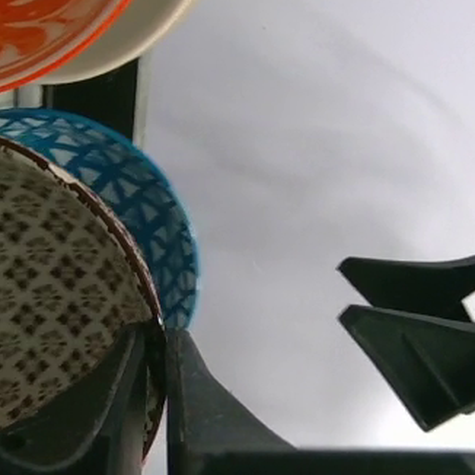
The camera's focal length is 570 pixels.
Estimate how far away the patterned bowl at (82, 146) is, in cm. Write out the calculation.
True size ≈ 8.4 cm
Edge pixels: (26, 109), (197, 281)
Size in pixels = √((197 − 26)² + (281 − 109)²) = 243 px
Distance from the camera = focal length × true size / size in pixels = 570 × 8.4 / 243 = 19.7 cm
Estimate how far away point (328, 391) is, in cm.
69.0
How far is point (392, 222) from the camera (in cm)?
59.8
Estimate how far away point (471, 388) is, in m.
0.313
